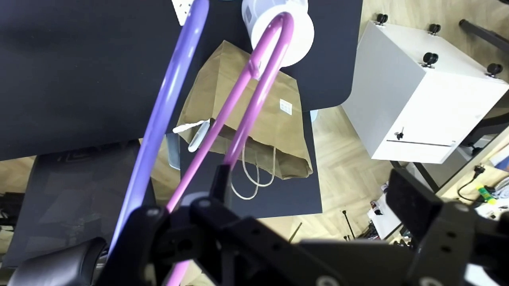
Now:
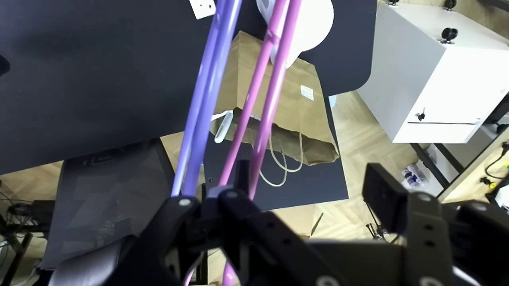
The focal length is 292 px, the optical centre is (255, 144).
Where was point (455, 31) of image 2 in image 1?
[435, 56]
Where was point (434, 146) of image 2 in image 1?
[412, 164]
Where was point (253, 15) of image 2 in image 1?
[238, 26]
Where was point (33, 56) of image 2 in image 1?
[10, 48]
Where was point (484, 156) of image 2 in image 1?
[457, 178]
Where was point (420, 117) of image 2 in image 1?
[398, 136]
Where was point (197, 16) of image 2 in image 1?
[180, 23]
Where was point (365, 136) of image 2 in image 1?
[347, 149]
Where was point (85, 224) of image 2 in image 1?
[53, 222]
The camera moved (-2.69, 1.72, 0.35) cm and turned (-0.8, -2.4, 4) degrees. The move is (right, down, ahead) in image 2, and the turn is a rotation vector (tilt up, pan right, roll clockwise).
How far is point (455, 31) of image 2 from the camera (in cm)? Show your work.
Same point in image 1: (435, 56)
Lens distortion: small
Without the rotation = (435, 56) rotated by (0.8, 2.4, -4) degrees = (446, 36)
Parallax in x = 446 - 455 = -9 px, too small to triangulate
Depth ≈ 108.8 cm
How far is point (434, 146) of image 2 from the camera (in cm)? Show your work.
Same point in image 1: (412, 164)
Lens distortion: small
Without the rotation = (412, 164) rotated by (0.8, 2.4, -4) degrees = (429, 149)
Parallax in x = 429 - 434 = -5 px, too small to triangulate
Depth ≈ 194.1 cm
